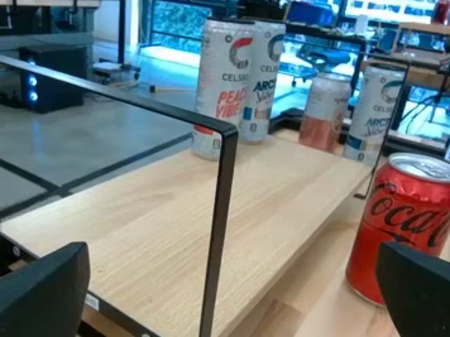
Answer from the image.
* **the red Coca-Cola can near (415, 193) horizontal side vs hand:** right
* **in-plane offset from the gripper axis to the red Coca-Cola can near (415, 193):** right 157 mm; down 53 mm
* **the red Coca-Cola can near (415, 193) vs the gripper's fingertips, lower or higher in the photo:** higher
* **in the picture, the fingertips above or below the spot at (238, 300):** above
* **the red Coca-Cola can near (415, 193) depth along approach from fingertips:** 196 mm
